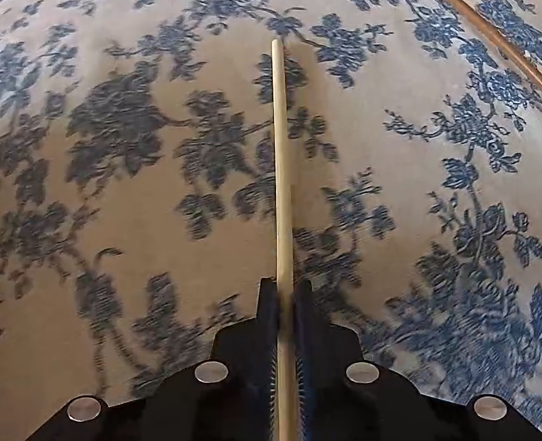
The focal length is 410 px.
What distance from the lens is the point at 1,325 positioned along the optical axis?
0.13 meters

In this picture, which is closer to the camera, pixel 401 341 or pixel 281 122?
pixel 401 341

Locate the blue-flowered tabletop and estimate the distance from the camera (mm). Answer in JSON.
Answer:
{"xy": [127, 17], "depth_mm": 211}

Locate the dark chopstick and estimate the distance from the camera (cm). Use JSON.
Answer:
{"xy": [479, 20], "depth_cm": 20.0}

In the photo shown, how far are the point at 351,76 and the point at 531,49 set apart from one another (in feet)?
0.40

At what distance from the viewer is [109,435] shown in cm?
6.9

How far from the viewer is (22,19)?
22.5 centimetres

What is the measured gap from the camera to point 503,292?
5.22 inches

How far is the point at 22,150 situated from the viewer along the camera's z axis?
0.560ft

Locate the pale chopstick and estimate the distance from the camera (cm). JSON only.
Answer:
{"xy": [282, 191], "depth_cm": 14.7}

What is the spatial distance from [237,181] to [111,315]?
69 millimetres

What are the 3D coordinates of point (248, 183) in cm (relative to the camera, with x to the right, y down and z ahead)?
(-0.9, -1.4, 15.7)

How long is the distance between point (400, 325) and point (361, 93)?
0.343 ft

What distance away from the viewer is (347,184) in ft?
0.51

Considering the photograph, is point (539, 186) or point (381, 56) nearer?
point (539, 186)

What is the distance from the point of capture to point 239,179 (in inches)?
6.24

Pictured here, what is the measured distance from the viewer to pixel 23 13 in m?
0.23

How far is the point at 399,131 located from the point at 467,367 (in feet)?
0.33

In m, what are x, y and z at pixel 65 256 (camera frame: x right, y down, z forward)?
(-0.080, 0.015, 0.146)

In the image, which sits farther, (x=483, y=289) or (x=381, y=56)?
(x=381, y=56)
